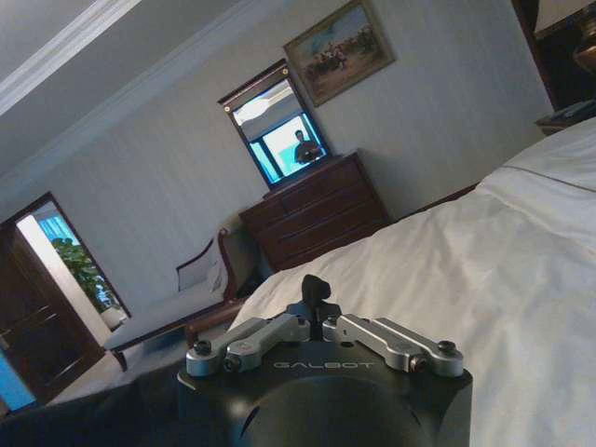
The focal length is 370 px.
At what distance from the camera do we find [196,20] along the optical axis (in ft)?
10.096

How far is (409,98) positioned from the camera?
10.346ft

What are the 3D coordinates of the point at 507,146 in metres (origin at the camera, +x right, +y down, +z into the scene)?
(1.825, -0.683, 3.104)

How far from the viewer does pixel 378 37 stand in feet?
10.046

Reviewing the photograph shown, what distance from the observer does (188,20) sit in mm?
3005

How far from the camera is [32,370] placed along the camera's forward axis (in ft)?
13.239

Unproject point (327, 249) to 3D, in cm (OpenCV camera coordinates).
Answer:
(29.0, 19.7, 317.4)

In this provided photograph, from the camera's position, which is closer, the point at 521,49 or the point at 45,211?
the point at 521,49

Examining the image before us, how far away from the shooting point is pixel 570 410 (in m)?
0.471

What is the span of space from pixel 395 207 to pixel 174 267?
8.055ft

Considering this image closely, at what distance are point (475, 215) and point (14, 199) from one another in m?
4.929

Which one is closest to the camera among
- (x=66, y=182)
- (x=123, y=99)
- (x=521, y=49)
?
(x=521, y=49)

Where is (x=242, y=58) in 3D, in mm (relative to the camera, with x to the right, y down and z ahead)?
(-468, -1537, 3322)

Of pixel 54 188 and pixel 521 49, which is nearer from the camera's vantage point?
pixel 521 49

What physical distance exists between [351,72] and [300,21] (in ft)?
2.031

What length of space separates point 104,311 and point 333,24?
4137mm

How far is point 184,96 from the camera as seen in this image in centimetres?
351.7

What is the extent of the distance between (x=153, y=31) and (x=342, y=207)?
2.064 m

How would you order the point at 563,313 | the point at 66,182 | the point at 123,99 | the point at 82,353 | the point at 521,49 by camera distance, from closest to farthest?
the point at 563,313
the point at 521,49
the point at 123,99
the point at 66,182
the point at 82,353

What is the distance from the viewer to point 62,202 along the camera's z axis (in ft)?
13.491

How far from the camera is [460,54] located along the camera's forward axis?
9.794ft

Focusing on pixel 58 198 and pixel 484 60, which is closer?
pixel 484 60

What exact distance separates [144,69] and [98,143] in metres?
0.984
